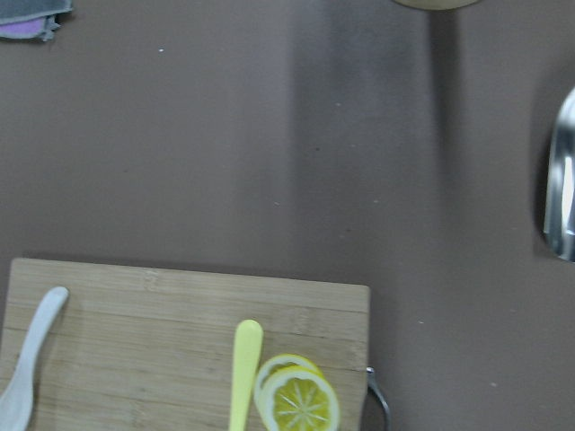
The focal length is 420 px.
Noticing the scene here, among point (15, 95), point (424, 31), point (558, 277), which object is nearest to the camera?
point (558, 277)

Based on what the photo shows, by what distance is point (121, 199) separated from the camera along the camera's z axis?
39.5cm

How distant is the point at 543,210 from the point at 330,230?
0.169 m

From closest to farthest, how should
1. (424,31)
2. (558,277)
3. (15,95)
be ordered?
1. (558,277)
2. (424,31)
3. (15,95)

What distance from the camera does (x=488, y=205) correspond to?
337 millimetres

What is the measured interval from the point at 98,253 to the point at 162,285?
8.1cm

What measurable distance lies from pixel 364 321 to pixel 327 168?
0.132m

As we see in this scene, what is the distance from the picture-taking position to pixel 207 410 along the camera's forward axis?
1.114 ft

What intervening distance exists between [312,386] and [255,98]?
0.252m

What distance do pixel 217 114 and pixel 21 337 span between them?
272 millimetres

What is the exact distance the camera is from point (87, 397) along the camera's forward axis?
36.0 centimetres

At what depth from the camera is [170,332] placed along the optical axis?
0.354 m

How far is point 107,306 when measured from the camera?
1.203 feet

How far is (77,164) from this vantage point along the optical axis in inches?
16.06

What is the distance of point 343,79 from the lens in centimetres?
37.0

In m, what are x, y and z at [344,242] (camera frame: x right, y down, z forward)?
(0.048, 0.025, 0.354)

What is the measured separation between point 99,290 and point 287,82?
9.94 inches

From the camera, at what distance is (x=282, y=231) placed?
0.364 metres

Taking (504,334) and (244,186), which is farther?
(244,186)

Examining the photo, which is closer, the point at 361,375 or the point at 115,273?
the point at 361,375

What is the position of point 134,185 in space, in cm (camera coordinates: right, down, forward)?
(-14.7, -2.7, 39.5)

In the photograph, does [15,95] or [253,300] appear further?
[15,95]

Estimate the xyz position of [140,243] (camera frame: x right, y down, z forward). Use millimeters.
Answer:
(-138, 28, 386)
